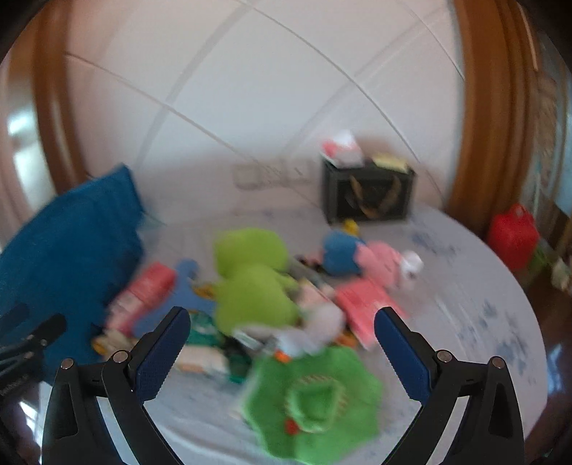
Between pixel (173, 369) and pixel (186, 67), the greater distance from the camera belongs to pixel (186, 67).
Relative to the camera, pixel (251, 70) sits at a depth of 0.54 m.
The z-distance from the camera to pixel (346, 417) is 0.24 m.
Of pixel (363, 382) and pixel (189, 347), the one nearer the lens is pixel (363, 382).
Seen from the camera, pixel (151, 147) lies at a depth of 0.64 m.
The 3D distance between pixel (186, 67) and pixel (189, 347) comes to 0.75 m.
